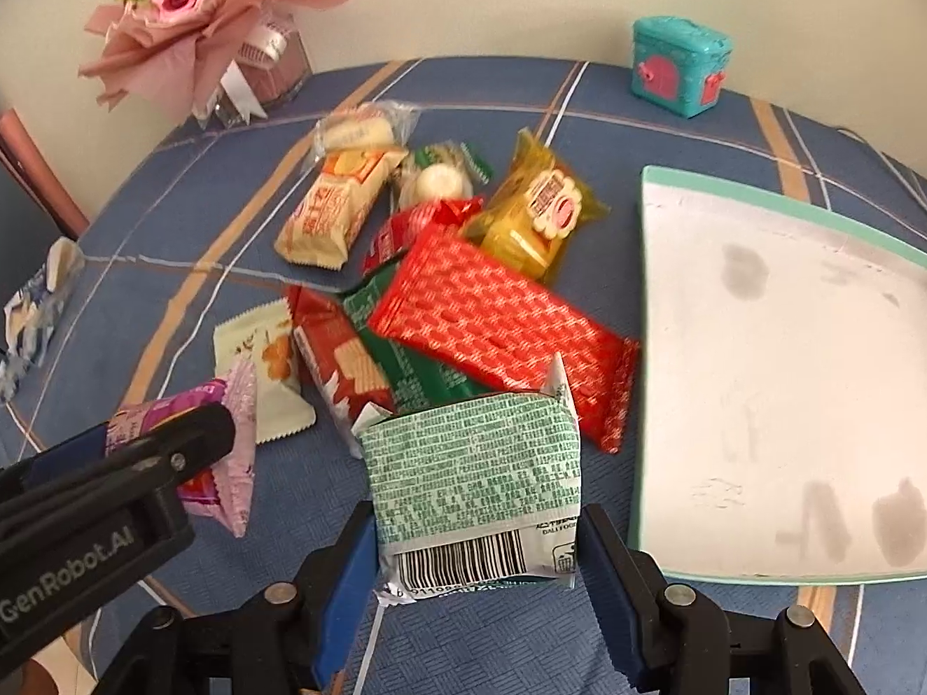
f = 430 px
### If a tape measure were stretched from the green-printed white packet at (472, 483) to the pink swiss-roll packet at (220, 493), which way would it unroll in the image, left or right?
left

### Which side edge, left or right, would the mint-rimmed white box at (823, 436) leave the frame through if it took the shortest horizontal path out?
right

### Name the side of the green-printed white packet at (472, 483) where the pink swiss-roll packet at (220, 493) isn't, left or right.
right

